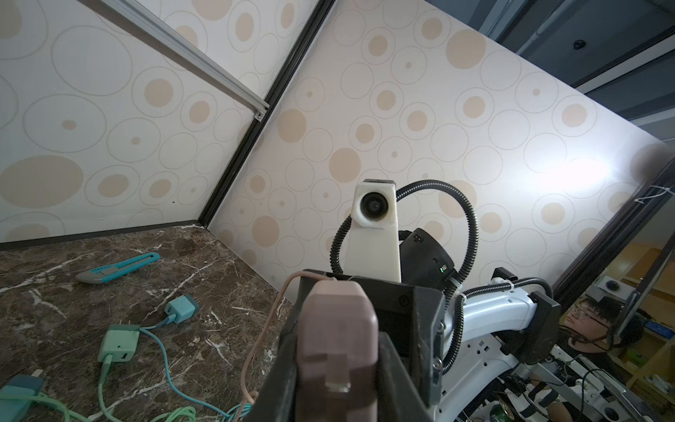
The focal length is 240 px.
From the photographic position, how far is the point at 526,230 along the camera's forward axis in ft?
2.219

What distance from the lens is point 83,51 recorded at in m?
0.369

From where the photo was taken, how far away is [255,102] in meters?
0.709

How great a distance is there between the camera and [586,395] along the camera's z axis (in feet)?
2.092

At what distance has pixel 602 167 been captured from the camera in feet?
2.067

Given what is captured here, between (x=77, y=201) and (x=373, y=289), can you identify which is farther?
(x=77, y=201)

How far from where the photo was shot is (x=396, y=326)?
7.07 inches

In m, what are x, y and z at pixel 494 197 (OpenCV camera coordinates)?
(0.468, -0.036, 0.687)

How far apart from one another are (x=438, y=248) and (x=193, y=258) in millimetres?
630

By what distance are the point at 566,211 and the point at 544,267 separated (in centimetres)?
15.7

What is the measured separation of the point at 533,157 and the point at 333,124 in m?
0.585

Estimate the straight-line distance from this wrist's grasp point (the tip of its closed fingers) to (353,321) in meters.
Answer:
0.022

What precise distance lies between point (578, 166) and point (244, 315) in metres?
0.957

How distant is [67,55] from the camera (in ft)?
1.170

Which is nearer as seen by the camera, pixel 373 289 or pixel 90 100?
pixel 373 289

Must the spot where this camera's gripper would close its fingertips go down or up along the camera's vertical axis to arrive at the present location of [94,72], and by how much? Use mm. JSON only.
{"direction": "up", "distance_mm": 267}

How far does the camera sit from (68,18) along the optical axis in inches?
13.21

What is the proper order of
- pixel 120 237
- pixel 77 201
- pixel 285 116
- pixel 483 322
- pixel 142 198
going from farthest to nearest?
pixel 285 116
pixel 142 198
pixel 120 237
pixel 77 201
pixel 483 322

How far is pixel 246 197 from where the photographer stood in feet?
2.758

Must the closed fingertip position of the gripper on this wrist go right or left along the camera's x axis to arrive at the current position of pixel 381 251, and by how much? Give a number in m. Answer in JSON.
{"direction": "right", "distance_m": 0.040}

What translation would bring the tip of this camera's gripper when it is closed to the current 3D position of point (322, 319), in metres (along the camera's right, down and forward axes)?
(-0.003, -0.016, -0.013)

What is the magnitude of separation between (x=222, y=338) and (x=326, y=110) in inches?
25.64

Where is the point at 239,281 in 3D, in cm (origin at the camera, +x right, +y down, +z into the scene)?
(-27.2, 19.0, 67.8)

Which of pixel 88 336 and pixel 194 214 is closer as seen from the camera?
pixel 88 336

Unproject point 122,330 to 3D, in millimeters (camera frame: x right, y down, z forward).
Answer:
(-332, 175, 369)

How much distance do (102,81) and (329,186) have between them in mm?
552

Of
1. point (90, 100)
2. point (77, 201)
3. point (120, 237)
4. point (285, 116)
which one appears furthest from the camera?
point (285, 116)
